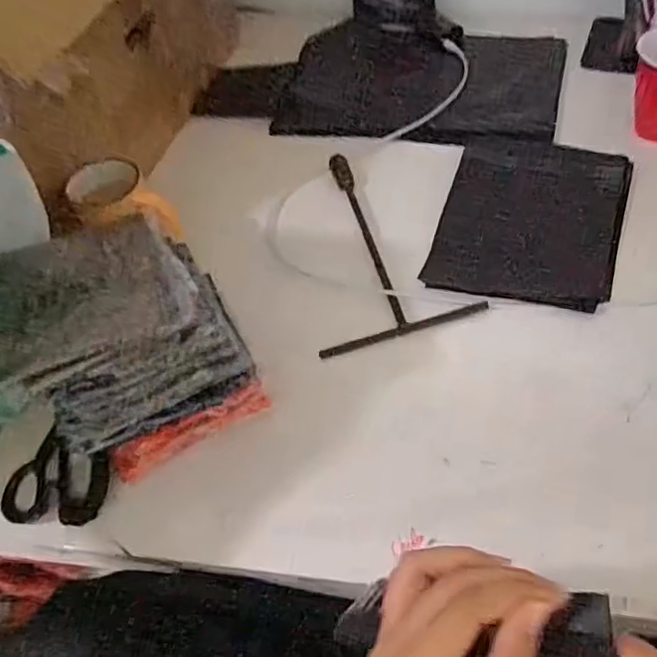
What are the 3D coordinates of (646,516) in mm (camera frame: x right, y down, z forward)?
(266, 156, 457)

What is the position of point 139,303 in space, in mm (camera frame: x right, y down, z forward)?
(-126, -14, 464)

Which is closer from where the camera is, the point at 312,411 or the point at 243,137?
the point at 312,411

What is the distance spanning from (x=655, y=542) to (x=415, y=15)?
86.2 centimetres

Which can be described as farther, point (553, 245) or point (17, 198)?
point (553, 245)

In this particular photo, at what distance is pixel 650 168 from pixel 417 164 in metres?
0.288

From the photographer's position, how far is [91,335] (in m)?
0.454

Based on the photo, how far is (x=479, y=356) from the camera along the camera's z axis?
57.5 centimetres

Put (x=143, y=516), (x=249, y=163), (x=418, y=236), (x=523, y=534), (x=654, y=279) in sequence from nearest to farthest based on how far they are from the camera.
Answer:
(x=523, y=534) < (x=143, y=516) < (x=654, y=279) < (x=418, y=236) < (x=249, y=163)

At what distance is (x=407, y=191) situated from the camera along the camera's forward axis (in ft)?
2.482

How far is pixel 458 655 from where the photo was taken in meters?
0.232

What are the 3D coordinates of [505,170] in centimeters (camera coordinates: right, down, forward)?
(22.4, -19.1, 74.6)

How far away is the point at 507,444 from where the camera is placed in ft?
1.733

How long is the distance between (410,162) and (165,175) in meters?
0.301

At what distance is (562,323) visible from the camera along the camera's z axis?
1.945 ft

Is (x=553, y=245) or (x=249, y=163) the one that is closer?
(x=553, y=245)

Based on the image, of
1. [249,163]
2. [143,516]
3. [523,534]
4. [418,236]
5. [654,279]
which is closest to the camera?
[523,534]

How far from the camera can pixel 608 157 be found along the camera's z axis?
723 mm

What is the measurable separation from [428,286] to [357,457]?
8.35 inches

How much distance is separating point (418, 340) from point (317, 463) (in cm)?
15.7

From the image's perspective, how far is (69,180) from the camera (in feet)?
2.330

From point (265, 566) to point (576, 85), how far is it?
2.471 feet

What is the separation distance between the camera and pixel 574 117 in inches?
31.62
